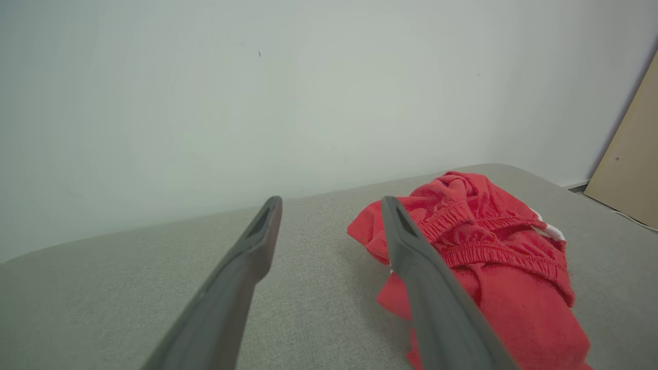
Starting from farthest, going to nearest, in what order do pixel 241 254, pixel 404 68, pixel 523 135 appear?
pixel 523 135
pixel 404 68
pixel 241 254

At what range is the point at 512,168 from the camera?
1.988ft

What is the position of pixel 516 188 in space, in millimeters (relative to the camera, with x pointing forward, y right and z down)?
(506, 387, 25)

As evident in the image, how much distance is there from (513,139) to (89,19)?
111.1 centimetres

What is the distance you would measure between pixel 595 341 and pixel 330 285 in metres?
0.283

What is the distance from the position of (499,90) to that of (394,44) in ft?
1.292

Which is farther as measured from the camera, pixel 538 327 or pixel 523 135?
pixel 523 135

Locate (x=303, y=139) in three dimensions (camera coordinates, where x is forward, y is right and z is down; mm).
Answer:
(573, -57, -85)

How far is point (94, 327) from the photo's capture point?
24.9cm

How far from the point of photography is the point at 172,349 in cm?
5.1

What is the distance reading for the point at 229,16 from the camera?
0.431 m

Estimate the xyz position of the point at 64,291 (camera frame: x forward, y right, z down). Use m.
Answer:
(0.299, -0.336, 0.147)

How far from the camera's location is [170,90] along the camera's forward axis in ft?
1.462

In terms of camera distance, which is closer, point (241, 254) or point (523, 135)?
point (241, 254)

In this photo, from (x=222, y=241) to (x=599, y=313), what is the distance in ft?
1.577

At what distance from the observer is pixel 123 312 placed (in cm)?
26.5

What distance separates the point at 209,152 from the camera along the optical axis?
0.514 m

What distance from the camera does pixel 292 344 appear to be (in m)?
0.234

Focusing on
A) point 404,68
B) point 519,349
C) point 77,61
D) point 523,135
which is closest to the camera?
point 519,349

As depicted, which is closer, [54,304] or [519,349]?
[519,349]

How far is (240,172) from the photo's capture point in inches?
21.84

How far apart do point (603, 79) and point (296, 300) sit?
133.4 cm

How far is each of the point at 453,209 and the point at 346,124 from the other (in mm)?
425
